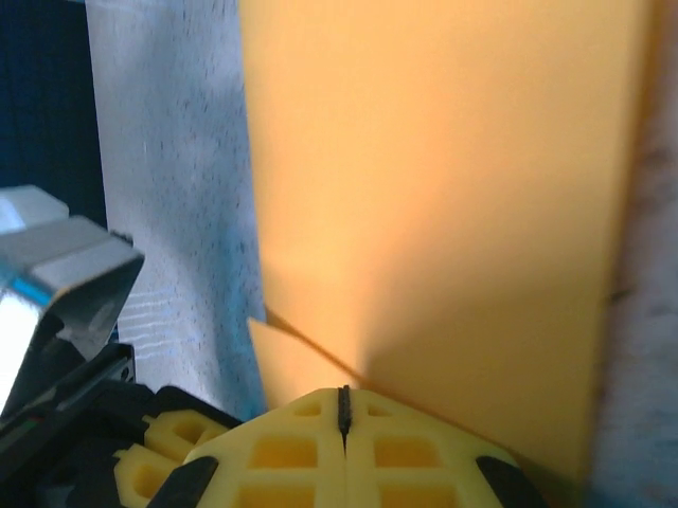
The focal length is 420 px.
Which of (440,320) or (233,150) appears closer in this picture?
(440,320)

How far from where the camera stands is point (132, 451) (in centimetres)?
12.7

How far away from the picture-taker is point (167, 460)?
13.0cm

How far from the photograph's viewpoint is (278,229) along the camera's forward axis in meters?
0.12

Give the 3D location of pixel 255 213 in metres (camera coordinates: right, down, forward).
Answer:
(-0.028, -0.015, 0.136)

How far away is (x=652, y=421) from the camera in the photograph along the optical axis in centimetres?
5.1

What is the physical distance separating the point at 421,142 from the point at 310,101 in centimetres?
4.0

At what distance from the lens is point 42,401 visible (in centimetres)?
14.1

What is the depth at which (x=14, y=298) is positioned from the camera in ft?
0.29

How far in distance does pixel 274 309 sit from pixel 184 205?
12.2 cm

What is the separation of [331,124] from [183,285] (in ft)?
0.59

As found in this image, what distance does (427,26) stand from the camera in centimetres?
7.1

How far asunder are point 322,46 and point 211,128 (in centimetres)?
9.5

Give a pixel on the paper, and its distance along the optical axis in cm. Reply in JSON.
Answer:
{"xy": [444, 192], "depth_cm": 7.0}

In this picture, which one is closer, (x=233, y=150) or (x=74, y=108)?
(x=233, y=150)

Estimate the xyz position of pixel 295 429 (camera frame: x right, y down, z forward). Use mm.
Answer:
(-8, 30, 72)

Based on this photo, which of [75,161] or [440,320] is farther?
[75,161]

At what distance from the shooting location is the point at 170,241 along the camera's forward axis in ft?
0.87
